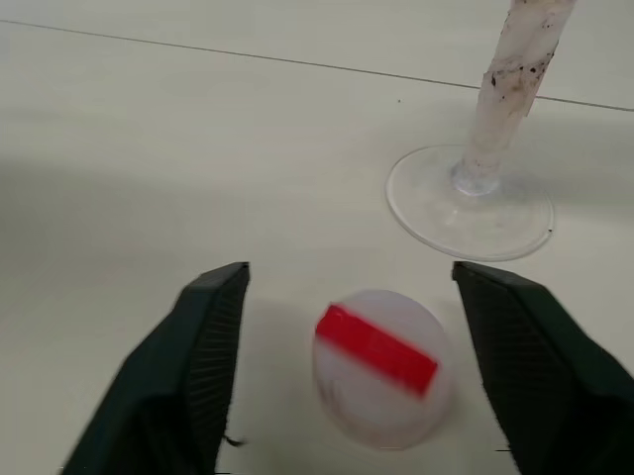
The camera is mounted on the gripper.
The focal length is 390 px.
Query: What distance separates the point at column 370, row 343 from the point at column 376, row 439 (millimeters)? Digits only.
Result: 24
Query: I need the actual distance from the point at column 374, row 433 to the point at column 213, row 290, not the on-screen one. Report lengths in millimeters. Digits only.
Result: 55
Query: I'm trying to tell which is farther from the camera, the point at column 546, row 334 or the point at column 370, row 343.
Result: point at column 370, row 343
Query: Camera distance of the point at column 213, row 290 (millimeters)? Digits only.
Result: 77
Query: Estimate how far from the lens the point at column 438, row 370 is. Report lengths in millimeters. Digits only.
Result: 101
